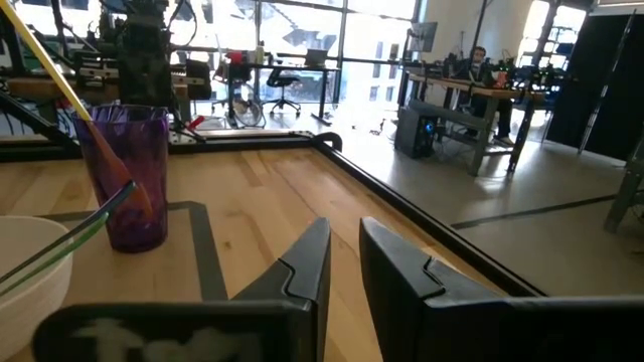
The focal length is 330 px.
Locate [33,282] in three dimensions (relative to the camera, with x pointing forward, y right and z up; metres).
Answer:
(0.235, -0.208, -0.074)

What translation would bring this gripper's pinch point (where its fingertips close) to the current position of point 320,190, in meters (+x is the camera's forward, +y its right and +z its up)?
(0.476, -0.011, -0.001)

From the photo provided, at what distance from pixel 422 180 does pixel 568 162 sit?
2257 millimetres

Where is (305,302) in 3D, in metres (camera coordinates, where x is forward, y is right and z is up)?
(0.057, -0.003, -0.021)

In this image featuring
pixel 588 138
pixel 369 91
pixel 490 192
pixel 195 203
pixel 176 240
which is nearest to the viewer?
pixel 176 240

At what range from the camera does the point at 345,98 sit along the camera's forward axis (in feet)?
17.038

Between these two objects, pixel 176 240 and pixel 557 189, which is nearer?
pixel 176 240

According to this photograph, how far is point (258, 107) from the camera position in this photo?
4331mm

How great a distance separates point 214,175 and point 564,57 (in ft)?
17.275

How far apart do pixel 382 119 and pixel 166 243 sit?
4516 mm

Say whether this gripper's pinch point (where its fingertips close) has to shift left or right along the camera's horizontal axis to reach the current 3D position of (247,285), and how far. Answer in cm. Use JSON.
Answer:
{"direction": "left", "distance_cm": 8.9}

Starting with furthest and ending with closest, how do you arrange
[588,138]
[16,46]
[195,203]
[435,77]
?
[588,138] > [435,77] > [16,46] > [195,203]

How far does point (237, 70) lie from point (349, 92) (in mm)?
1810

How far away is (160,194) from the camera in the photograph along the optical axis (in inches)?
14.67

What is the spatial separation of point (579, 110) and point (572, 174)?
1230 millimetres

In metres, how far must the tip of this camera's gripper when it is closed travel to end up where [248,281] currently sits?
0.273

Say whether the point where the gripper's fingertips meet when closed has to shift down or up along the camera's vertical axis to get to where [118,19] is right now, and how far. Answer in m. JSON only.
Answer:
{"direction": "up", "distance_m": 0.238}

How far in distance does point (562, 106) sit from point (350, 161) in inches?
193.59

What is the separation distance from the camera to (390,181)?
290.0 centimetres

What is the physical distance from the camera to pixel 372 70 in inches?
199.69

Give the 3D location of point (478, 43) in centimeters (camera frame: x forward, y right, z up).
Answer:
(408.8, 197.8, 170.5)

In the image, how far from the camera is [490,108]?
3.076m

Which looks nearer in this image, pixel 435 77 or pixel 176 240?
pixel 176 240

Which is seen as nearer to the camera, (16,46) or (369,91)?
(16,46)

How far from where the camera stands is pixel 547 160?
3920 millimetres

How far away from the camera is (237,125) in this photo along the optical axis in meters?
3.788

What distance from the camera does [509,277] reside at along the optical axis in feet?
1.238
